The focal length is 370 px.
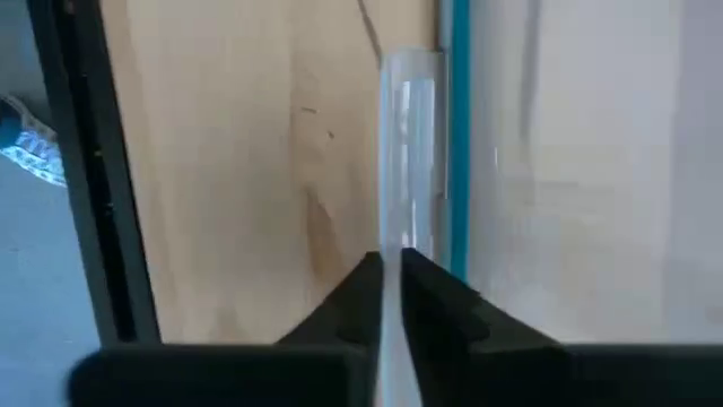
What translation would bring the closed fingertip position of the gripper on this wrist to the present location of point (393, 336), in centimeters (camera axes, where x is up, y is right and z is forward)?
(-2.3, 0.0, 0.6)

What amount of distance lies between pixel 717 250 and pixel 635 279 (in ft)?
0.104

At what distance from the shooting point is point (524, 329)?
0.200 ft

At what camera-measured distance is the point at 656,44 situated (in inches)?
4.53

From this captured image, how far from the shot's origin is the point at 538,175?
118 mm

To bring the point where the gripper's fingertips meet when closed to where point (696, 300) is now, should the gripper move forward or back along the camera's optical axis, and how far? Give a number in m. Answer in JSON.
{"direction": "forward", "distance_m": 0.022}

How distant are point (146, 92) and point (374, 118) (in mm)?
66

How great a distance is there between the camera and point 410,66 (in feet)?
0.360

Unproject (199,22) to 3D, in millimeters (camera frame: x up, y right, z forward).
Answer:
(52, -45, 102)

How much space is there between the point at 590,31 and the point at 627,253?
0.247 feet

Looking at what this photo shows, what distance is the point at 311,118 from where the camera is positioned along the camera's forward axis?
11.0 cm

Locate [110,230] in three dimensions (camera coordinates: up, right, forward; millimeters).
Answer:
(-8, -76, 110)

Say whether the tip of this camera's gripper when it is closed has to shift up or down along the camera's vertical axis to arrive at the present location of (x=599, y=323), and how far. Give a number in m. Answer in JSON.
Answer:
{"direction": "down", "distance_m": 0.024}

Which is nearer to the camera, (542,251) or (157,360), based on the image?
(157,360)

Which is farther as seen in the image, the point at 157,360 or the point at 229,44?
the point at 229,44

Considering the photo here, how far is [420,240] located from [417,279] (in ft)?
0.127

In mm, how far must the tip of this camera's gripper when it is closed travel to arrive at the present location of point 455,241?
25

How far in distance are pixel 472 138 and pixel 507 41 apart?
0.100ft

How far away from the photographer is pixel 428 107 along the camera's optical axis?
0.112m

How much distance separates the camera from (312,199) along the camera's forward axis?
0.114 m

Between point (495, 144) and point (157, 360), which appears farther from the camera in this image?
point (495, 144)

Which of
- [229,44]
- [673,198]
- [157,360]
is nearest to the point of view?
[157,360]

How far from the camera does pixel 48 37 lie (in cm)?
9.8

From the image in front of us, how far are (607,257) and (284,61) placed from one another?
12.5cm

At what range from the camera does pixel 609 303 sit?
12.8cm

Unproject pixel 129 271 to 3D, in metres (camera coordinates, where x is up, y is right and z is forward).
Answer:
(-0.021, -0.072, 0.113)

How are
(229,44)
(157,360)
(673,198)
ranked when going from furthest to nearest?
1. (673,198)
2. (229,44)
3. (157,360)
